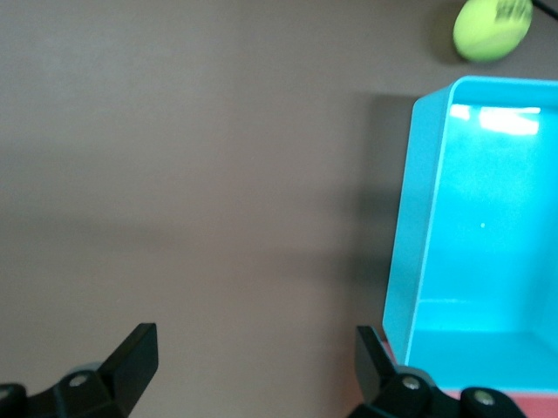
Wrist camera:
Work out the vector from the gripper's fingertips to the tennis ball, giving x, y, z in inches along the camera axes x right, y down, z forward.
[8.3, -9.2, 6.1]
